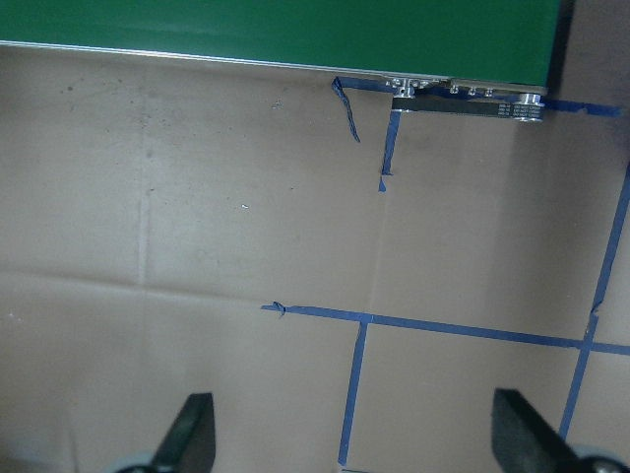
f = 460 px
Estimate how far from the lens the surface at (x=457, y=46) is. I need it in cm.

About 37.1cm.

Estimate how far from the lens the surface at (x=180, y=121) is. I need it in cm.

About 46.5cm.

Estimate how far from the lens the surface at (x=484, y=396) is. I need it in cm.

About 50.8cm.

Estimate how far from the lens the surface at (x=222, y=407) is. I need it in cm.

About 53.0cm.

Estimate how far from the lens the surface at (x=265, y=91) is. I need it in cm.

About 45.4cm.

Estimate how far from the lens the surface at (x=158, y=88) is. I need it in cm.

About 45.9cm.

